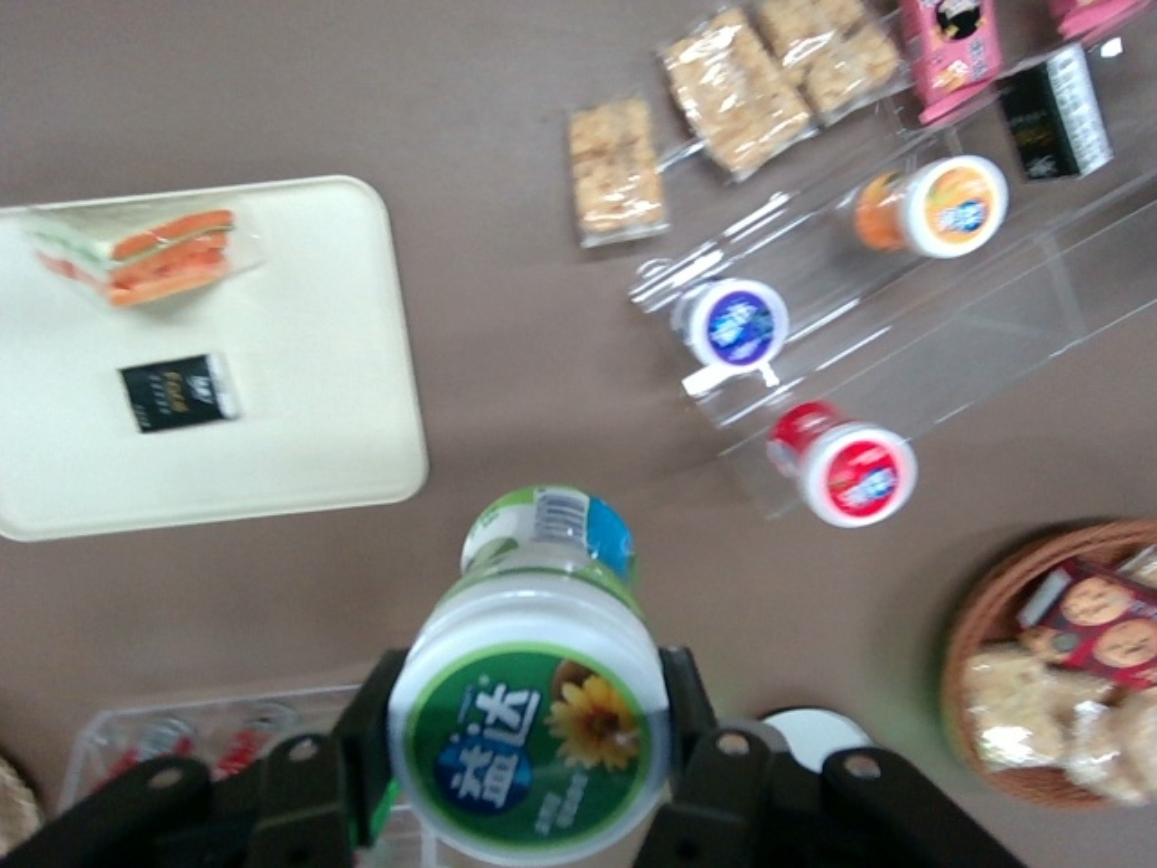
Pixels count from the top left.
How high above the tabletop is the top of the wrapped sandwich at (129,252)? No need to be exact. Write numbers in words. eleven centimetres
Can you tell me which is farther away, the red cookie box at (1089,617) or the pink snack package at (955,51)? the red cookie box
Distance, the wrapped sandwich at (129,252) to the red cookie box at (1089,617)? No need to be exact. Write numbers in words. seventy-eight centimetres
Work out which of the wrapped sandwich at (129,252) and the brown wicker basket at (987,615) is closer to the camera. the wrapped sandwich
